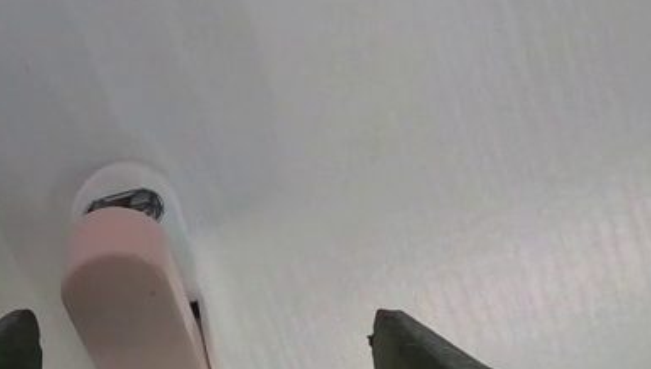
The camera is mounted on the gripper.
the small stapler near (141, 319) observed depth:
14.5 cm
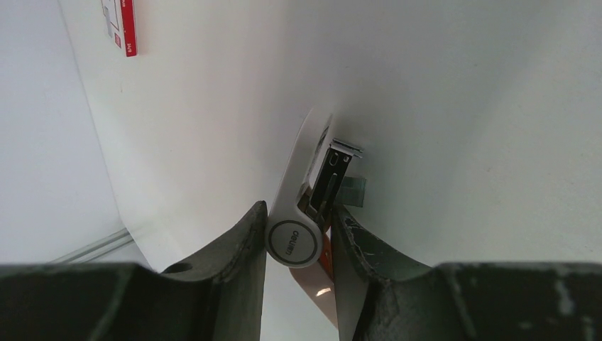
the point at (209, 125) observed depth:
22.0 cm
